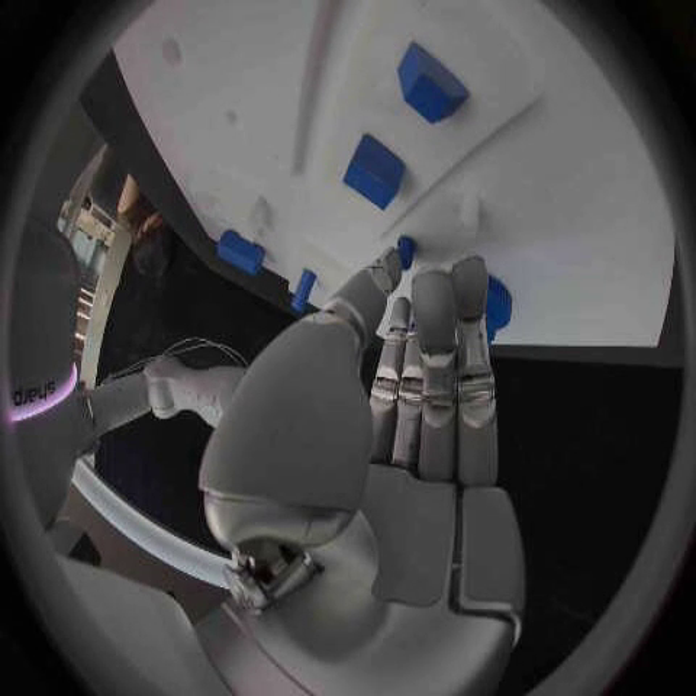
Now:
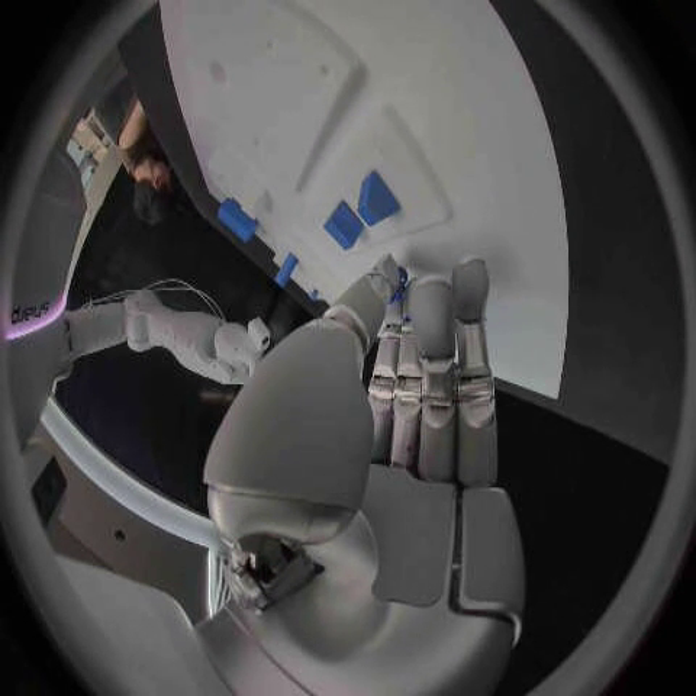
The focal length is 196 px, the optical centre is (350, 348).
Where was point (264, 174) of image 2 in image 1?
[252, 172]
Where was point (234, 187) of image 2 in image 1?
[226, 212]
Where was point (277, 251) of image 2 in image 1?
[290, 277]
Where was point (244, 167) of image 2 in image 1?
[228, 175]
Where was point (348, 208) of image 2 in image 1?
[375, 147]
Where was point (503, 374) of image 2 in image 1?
[595, 340]
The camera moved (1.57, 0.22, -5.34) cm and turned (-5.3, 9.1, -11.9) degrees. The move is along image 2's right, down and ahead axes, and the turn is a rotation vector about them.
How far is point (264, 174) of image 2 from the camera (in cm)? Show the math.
Same point in image 1: (252, 172)
Lens distortion: too large to triangulate
Estimated depth ≈ 14.1 cm
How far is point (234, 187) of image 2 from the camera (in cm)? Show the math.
Same point in image 1: (226, 212)
Lens distortion: too large to triangulate
Estimated depth ≈ 16.8 cm
